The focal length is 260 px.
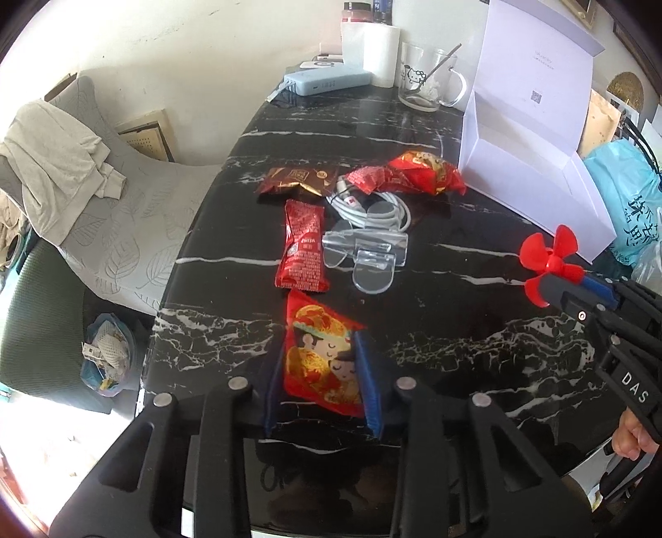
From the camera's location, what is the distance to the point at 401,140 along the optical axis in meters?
0.276

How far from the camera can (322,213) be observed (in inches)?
7.93

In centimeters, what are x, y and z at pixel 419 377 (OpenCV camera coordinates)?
(6.0, 6.9, 14.0)

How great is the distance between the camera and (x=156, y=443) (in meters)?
0.044

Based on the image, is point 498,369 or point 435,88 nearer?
point 498,369

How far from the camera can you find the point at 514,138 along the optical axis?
308mm

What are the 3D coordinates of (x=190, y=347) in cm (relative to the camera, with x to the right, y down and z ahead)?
(-8.9, 5.4, 14.9)

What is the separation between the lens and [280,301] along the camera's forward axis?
0.167 metres

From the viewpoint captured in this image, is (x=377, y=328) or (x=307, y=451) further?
(x=377, y=328)

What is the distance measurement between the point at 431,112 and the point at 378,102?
0.089 meters

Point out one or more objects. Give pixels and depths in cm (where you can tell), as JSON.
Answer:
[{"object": "blue plastic bag", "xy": [629, 195]}, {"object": "brown packet", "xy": [296, 180], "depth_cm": 20.9}, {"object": "cloth", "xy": [62, 166]}, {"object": "red ketchup sachet", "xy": [302, 244], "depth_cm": 17.6}, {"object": "blue power bank", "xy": [327, 81], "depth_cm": 33.8}, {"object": "white cable", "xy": [372, 207]}]

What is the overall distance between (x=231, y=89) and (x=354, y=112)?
474 millimetres

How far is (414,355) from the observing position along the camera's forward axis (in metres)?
0.148

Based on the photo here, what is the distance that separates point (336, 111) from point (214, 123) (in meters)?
0.533

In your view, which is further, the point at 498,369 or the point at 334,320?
the point at 498,369

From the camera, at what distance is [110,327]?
0.578 m

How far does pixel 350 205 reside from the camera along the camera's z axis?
0.198 meters

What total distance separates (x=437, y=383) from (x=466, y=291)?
0.073 metres
